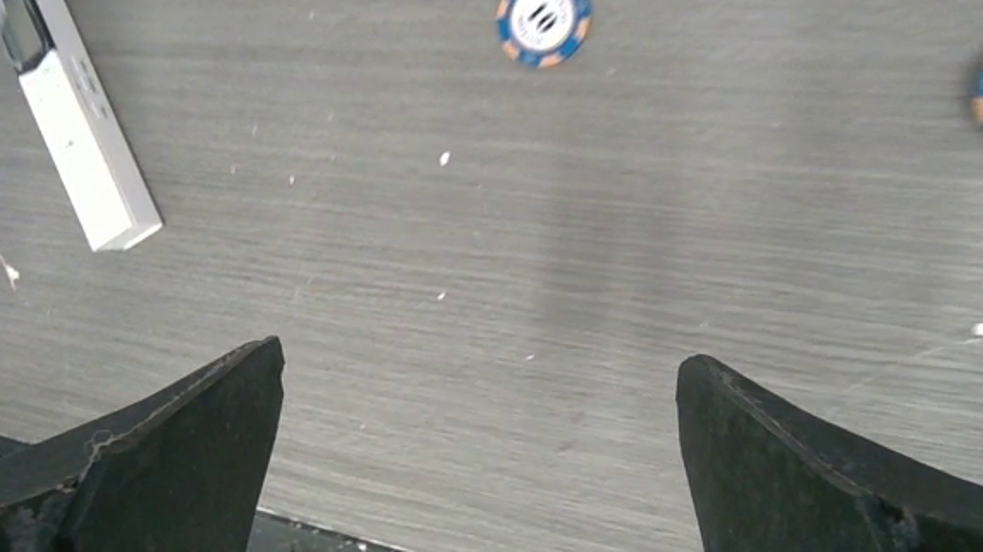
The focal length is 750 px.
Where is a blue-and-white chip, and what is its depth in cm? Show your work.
Location: (543, 11)
Edge pixels: (497, 18), (590, 18)
Size in pixels = 590 - 497 = 93 px
Real size: about 4.0 cm
Depth = focal length * real size / size in pixels = 750 * 4.0 / 93 = 32.3 cm
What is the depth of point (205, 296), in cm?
38.6
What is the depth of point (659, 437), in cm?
31.8
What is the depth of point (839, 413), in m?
0.294
